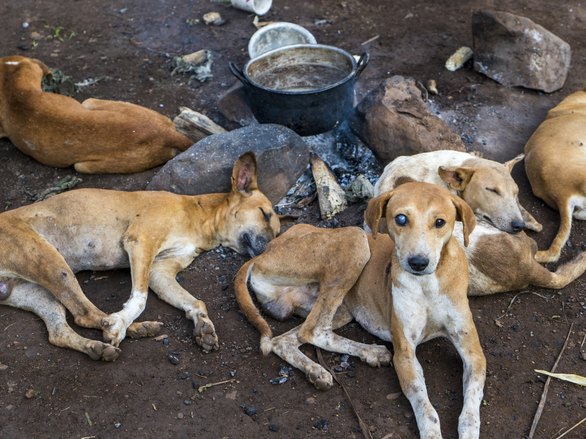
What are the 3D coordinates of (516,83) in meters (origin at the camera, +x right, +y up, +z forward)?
(2.80, 1.71, 6.69)

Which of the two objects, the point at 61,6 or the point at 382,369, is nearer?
the point at 382,369

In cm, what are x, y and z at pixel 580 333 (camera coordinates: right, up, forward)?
(216, -86, 397)

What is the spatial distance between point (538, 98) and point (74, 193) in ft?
17.7

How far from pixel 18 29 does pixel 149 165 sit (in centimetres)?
420

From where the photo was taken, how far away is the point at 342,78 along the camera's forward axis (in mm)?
6306

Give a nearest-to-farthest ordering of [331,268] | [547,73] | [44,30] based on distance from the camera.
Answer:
[331,268]
[547,73]
[44,30]

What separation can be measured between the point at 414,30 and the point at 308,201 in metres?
3.80

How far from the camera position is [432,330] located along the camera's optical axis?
3.70 meters

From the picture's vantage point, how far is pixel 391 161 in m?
5.59

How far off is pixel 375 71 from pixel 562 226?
340 centimetres

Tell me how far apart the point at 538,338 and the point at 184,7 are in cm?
711

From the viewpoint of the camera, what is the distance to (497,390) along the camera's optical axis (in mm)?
3595

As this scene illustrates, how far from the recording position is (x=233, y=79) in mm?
7129

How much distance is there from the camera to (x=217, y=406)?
364cm

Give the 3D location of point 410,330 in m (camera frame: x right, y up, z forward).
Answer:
(0.79, -0.74, 3.61)

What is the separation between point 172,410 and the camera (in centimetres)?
362

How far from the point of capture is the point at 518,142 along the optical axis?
6.01m

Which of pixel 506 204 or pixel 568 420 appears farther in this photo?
pixel 506 204

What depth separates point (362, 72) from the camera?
23.5 ft

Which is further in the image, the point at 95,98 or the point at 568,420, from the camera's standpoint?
the point at 95,98

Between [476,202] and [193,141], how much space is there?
3.25 meters

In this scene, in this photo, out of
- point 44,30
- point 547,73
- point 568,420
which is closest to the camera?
point 568,420
